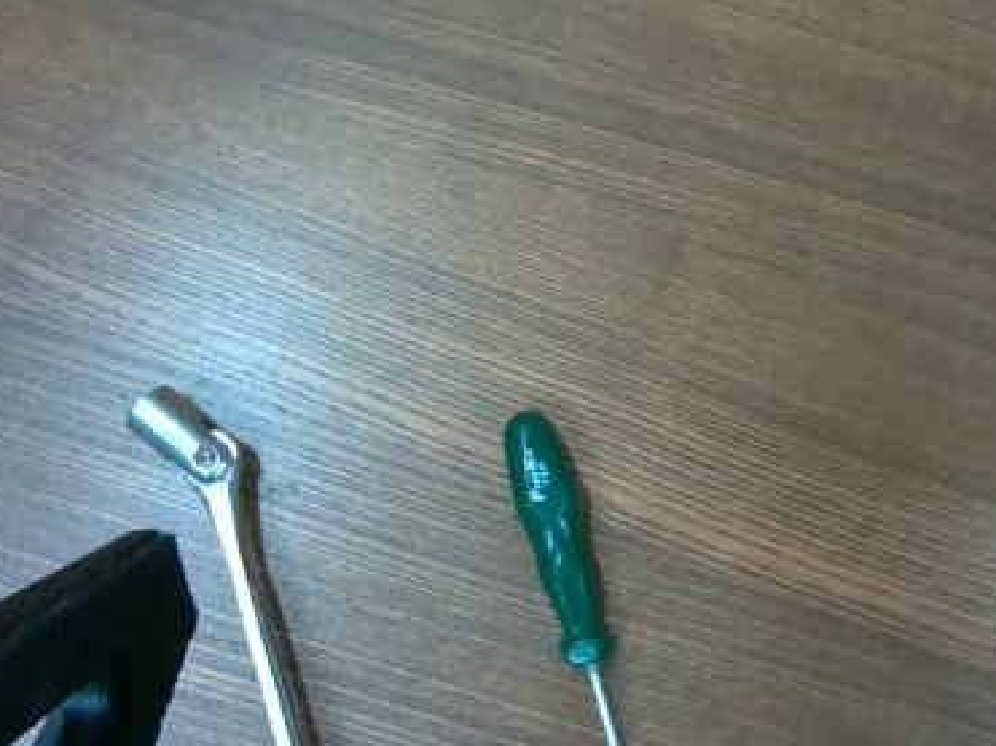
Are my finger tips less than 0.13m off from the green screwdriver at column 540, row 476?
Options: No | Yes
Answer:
No
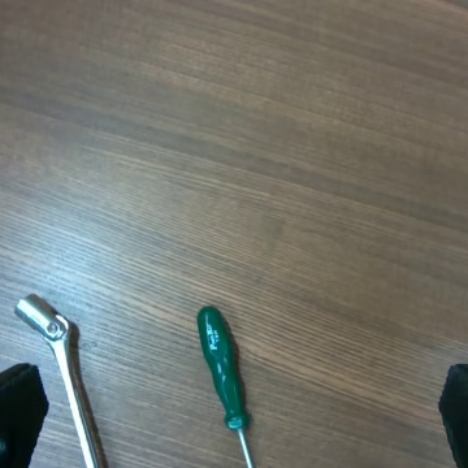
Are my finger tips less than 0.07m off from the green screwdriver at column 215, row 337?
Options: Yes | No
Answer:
No
